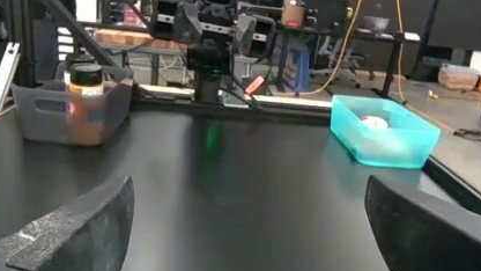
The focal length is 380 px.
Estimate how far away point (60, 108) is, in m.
0.529
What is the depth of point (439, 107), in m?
4.092
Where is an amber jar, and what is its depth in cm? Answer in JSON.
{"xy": [84, 115], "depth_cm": 53.2}
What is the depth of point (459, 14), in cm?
474.5
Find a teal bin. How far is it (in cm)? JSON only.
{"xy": [396, 146], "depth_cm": 58.0}
